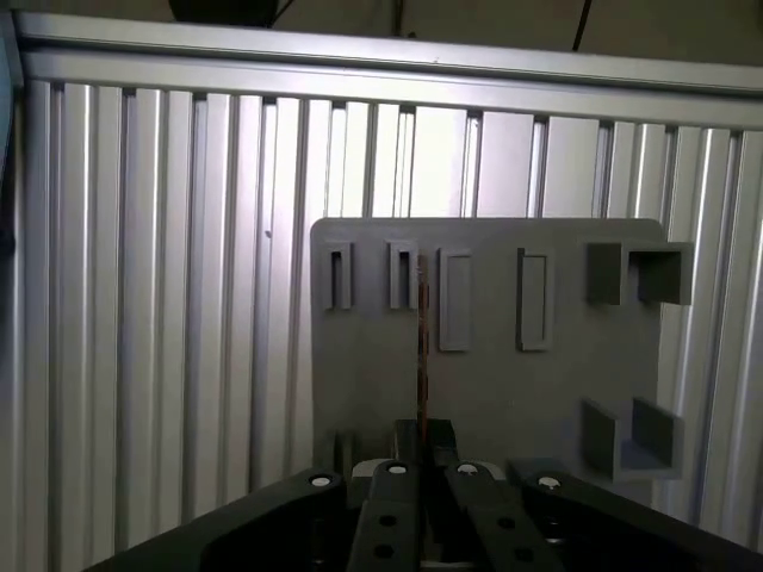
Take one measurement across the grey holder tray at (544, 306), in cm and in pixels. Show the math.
Physical size ≈ 20.4 cm
Edge pixels: (314, 351), (656, 361)
Size in pixels = √((656 − 314)² + (361 − 351)²) = 342 px
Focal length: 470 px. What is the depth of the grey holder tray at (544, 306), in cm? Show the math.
Depth = focal length × physical size ÷ size in pixels = 470 × 20.4 ÷ 342 = 28.0 cm
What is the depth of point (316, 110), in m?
0.268
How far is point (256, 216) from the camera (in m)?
0.272
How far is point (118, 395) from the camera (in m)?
0.277
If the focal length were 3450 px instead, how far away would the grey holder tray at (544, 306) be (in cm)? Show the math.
Depth = focal length × physical size ÷ size in pixels = 3450 × 20.4 ÷ 342 = 205.8 cm
